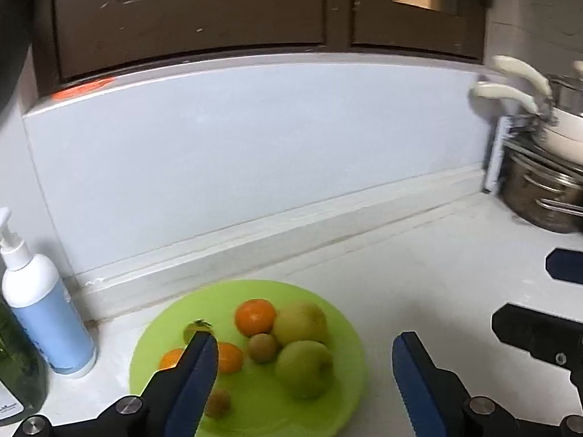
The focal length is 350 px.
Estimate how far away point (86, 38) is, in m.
0.27
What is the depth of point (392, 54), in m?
0.47
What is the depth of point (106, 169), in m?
0.30
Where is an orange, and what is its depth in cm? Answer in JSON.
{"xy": [253, 318], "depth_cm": 33.2}
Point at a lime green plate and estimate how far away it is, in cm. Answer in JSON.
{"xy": [269, 428], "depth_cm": 26.4}
